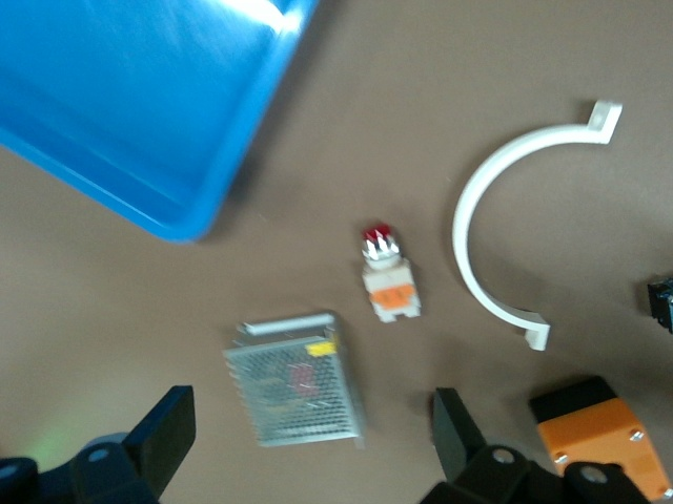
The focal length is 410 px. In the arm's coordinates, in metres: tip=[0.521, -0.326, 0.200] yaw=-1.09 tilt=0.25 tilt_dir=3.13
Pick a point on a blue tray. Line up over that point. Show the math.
Blue tray: at (137, 100)
Going straight down, the gripper lands at: (355, 256)
Offset right in the image ≈ -0.181 m
Offset up in the image ≈ 0.135 m
Image right, in the arm's axes = (cos(yaw), sin(yaw)) = (cos(-1.09), sin(-1.09)) = (0.462, -0.887)
Image up, in the arm's axes = (-sin(yaw), cos(yaw)) = (0.887, 0.462)
Move = offset right × image right + offset up × image up = -0.181 × (0.462, -0.887) + 0.135 × (0.887, 0.462) = (0.036, 0.223) m
New position = tip + move = (0.521, -0.326) + (0.036, 0.223) = (0.557, -0.103) m
Distance to move = √(0.036² + 0.223²) = 0.226 m
Lined up already (within 0.02 m)? 0.226 ≥ 0.02, so no
